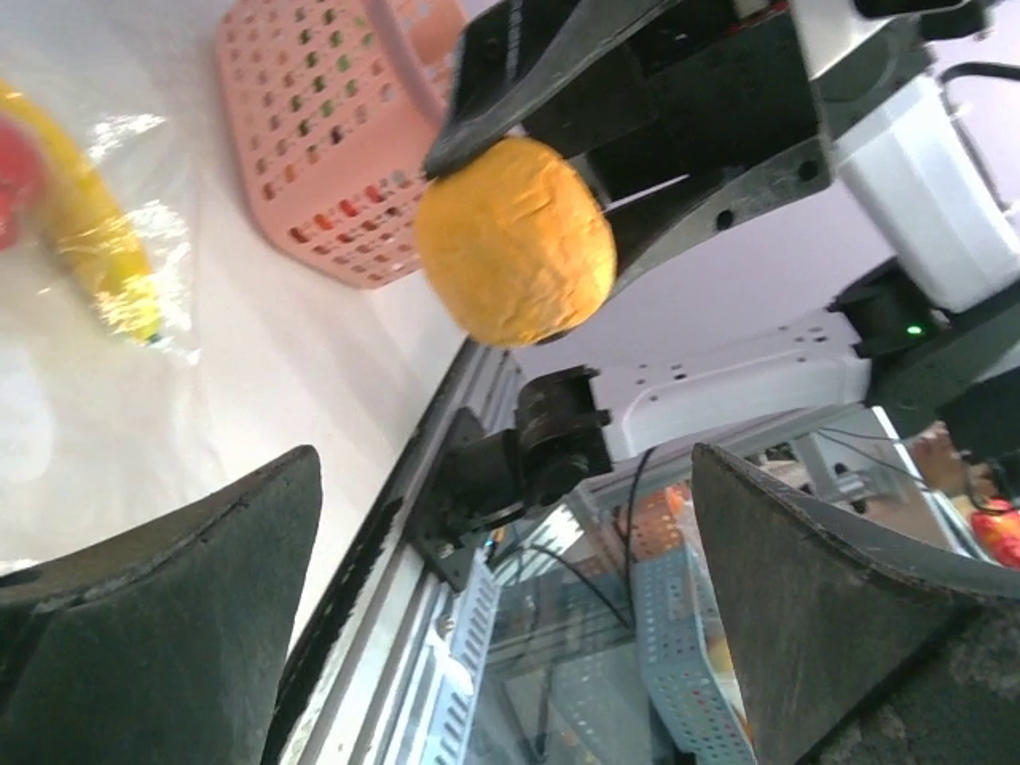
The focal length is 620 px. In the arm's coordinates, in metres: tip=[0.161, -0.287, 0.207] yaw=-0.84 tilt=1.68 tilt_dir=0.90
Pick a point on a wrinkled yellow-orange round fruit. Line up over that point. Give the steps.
Wrinkled yellow-orange round fruit: at (515, 235)
Where the gripper would land: (27, 682)
Offset right in the image: about -0.028 m (measured parallel to the ground, though from here the point appears right of the landing spot)
Offset up in the image: about 0.052 m
Image right, in the arm's axes = (cos(yaw), sin(yaw)) = (cos(-0.84), sin(-0.84)) = (0.667, -0.745)
Image up, in the arm's axes = (-sin(yaw), cos(yaw)) = (0.745, 0.667)
Move = offset right * image right + offset up * image up = -0.028 * (0.667, -0.745) + 0.052 * (0.745, 0.667) = (0.020, 0.056) m
Goal = tip + move = (0.161, -0.287) + (0.020, 0.056) = (0.181, -0.231) m
Distance to move = sqrt(0.020^2 + 0.056^2) = 0.059 m
Lined up to begin with (within 0.02 m)? 0.059 >= 0.02, so no
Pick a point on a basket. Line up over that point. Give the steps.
Basket: at (335, 83)
Where the gripper would land: (27, 682)
Offset right in the image: about -0.069 m (measured parallel to the ground, though from here the point appears right of the landing spot)
Offset up in the image: about 0.344 m
Image right, in the arm's axes = (cos(yaw), sin(yaw)) = (cos(-0.84), sin(-0.84)) = (0.667, -0.745)
Image up, in the arm's axes = (-sin(yaw), cos(yaw)) = (0.745, 0.667)
Move = offset right * image right + offset up * image up = -0.069 * (0.667, -0.745) + 0.344 * (0.745, 0.667) = (0.210, 0.281) m
Goal = tip + move = (0.161, -0.287) + (0.210, 0.281) = (0.371, -0.006) m
Distance to move = sqrt(0.210^2 + 0.281^2) = 0.351 m
Lined up to begin with (within 0.02 m)? 0.351 >= 0.02, so no
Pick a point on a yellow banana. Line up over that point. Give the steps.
Yellow banana: at (80, 215)
Where the gripper would land: (27, 682)
Offset right in the image: about -0.101 m (measured parallel to the ground, though from here the point appears right of the landing spot)
Offset up in the image: about 0.168 m
Image right, in the arm's axes = (cos(yaw), sin(yaw)) = (cos(-0.84), sin(-0.84)) = (0.667, -0.745)
Image up, in the arm's axes = (-sin(yaw), cos(yaw)) = (0.745, 0.667)
Move = offset right * image right + offset up * image up = -0.101 * (0.667, -0.745) + 0.168 * (0.745, 0.667) = (0.058, 0.187) m
Goal = tip + move = (0.161, -0.287) + (0.058, 0.187) = (0.219, -0.100) m
Distance to move = sqrt(0.058^2 + 0.187^2) = 0.196 m
Lined up to begin with (within 0.02 m)? 0.196 >= 0.02, so no
